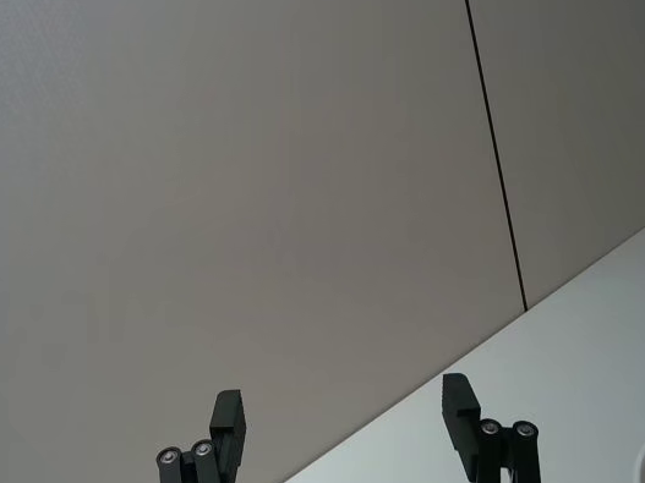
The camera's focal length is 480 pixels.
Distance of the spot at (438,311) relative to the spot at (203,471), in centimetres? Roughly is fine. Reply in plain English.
From the spot at (203,471) to the spot at (438,311) it is 33 cm.
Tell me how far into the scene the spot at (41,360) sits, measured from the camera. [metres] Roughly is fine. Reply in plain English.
The camera is separated from the spot at (41,360) by 0.29 m.
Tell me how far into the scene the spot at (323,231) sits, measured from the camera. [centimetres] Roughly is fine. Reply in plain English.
The distance between the lens and the spot at (323,231) is 38 cm.
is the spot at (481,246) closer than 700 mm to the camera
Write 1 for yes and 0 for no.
1
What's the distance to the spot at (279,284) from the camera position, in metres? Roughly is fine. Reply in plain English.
From the viewpoint of this photo, the spot at (279,284) is 0.36 m away.
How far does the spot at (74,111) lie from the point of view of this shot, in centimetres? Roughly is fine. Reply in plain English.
From where the picture was taken, the spot at (74,111) is about 28 cm away.
